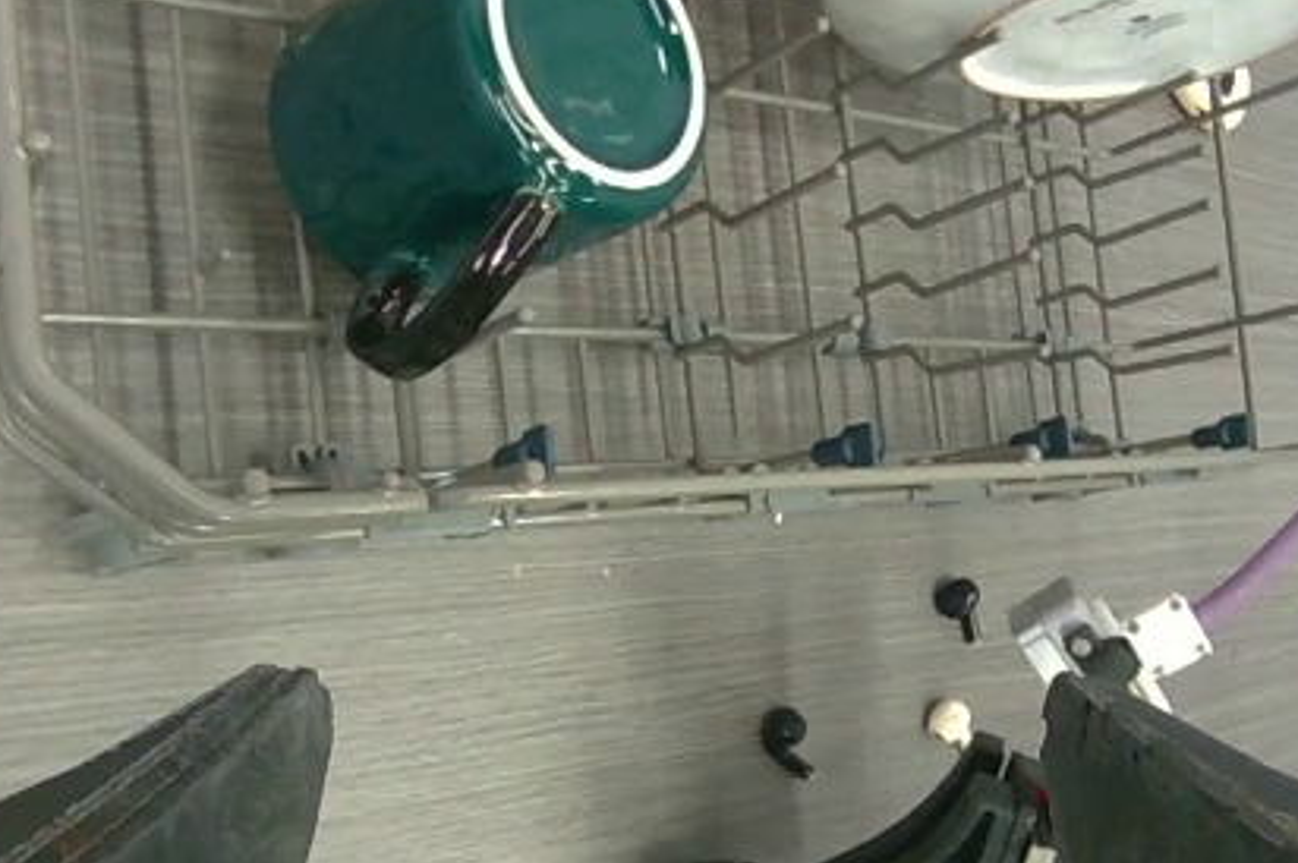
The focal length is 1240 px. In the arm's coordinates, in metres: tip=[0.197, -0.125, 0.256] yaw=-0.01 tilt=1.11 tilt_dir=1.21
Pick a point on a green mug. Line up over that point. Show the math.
Green mug: at (489, 111)
Where the gripper would land: (190, 697)
Error right in the picture ≈ 0.029 m
Error up in the picture ≈ 0.130 m
Picture right, in the arm's axes = (cos(yaw), sin(yaw)) = (cos(-0.01), sin(-0.01)) = (1.000, -0.010)
Picture up, in the arm's axes = (-sin(yaw), cos(yaw)) = (0.010, 1.000)
Move = error right * picture right + error up * picture up = 0.029 * (1.000, -0.010) + 0.130 * (0.010, 1.000) = (0.030, 0.130) m
New position = tip + move = (0.197, -0.125) + (0.030, 0.130) = (0.227, 0.005) m
Distance to move = sqrt(0.030^2 + 0.130^2) = 0.133 m
Lined up before moving (within 0.02 m)? 0.133 >= 0.02, so no
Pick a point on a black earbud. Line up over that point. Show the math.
Black earbud: at (782, 729)
Where the gripper would land: (190, 697)
Error right in the picture ≈ 0.206 m
Error up in the picture ≈ -0.012 m
Picture right, in the arm's axes = (cos(yaw), sin(yaw)) = (cos(-0.01), sin(-0.01)) = (1.000, -0.010)
Picture up, in the arm's axes = (-sin(yaw), cos(yaw)) = (0.010, 1.000)
Move = error right * picture right + error up * picture up = 0.206 * (1.000, -0.010) + (-0.012) * (0.010, 1.000) = (0.206, -0.014) m
New position = tip + move = (0.197, -0.125) + (0.206, -0.014) = (0.403, -0.139) m
Distance to move = sqrt(0.206^2 + (-0.014)^2) = 0.206 m
Lined up before moving (within 0.02 m)? 0.206 >= 0.02, so no
